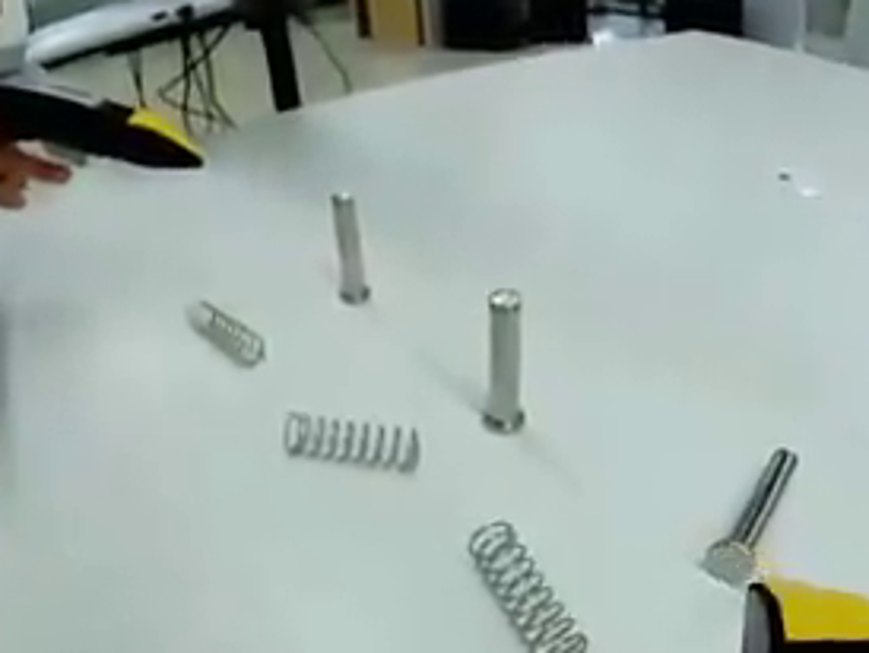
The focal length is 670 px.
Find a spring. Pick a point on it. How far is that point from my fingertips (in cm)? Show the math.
Where the fingertips would meet: at (361, 609), depth ≈ 12.5 cm
Spring: at (359, 442), depth ≈ 25.9 cm
Ahead = object depth - fingertip depth = 25.9 - 12.5 = 13.4 cm
Right of the fingertips ≈ 0.3 cm
Down from the fingertips ≈ -0.7 cm
Total distance = √(ahead² + right² + down²) = √(13.4² + 0.3² + (-0.7)²) = 13.4 cm
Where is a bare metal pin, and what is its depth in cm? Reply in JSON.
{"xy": [734, 559], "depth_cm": 17.2}
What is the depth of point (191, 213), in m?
0.511
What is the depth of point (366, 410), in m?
0.277
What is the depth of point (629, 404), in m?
0.255
